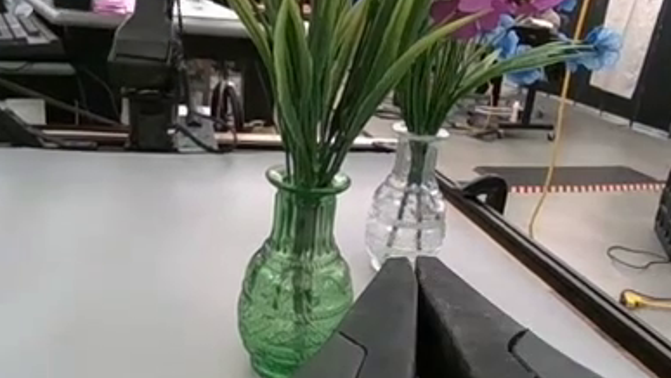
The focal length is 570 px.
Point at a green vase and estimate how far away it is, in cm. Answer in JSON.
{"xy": [295, 295], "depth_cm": 33.7}
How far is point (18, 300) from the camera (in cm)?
39.8
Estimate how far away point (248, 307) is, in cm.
33.5
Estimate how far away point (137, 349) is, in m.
0.365
